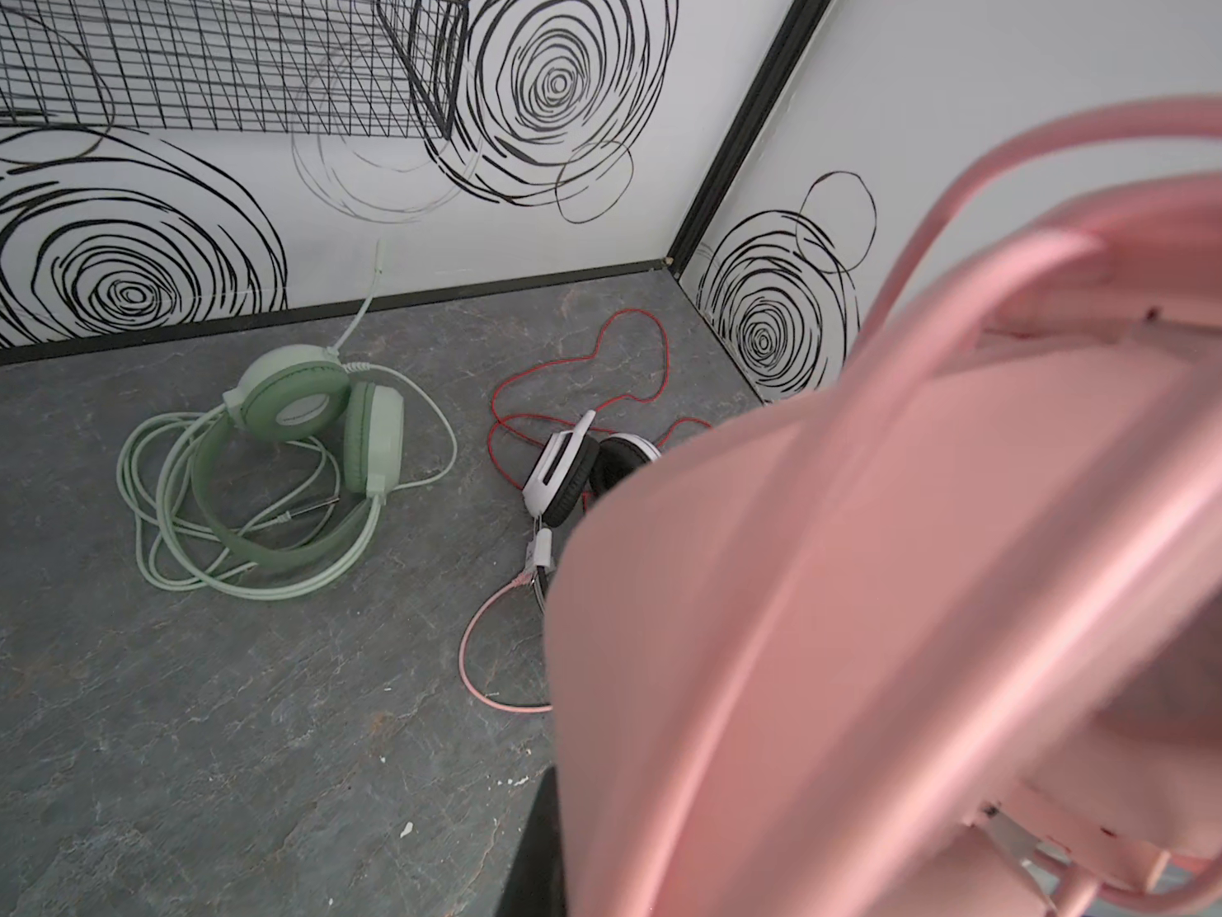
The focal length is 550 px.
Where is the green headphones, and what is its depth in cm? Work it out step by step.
Position in the image: (295, 392)
Opposite edges: (250, 561), (343, 367)
Size in pixels = √((343 - 250)² + (561 - 367)²) = 215 px
Real size ≈ 18.4 cm
Depth = focal length · real size / size in pixels = 550 · 18.4 / 215 = 47.1 cm
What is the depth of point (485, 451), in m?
0.64
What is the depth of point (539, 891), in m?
0.07
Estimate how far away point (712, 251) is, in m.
0.92
